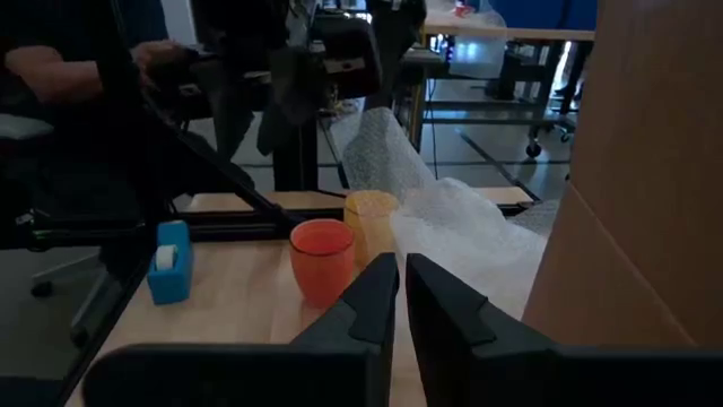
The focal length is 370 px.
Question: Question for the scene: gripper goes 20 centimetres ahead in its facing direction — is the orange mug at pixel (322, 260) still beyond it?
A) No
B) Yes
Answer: B

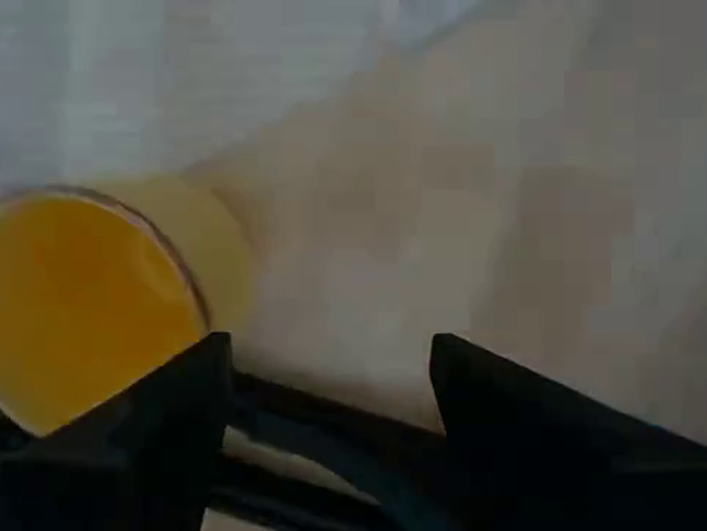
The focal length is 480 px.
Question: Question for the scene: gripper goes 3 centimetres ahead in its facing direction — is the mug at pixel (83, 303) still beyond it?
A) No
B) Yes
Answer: B

